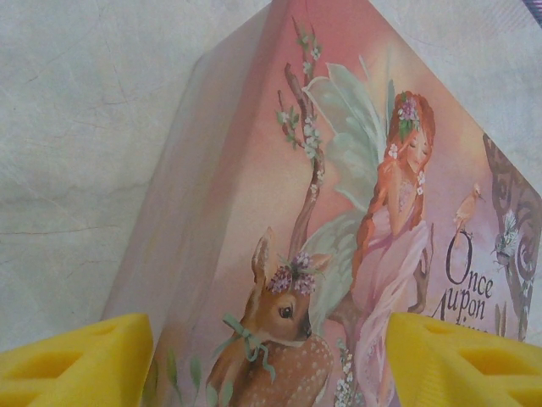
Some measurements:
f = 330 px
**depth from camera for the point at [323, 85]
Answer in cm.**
Approx. 10.6 centimeters.

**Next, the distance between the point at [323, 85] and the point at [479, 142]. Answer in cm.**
Approx. 11.6 centimeters.

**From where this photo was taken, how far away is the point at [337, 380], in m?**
Approx. 0.114 meters.

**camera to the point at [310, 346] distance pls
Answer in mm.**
Approx. 105 millimeters.

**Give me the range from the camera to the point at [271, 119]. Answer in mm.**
Approx. 95 millimeters.

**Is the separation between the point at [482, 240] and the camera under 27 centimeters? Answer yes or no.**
Yes.

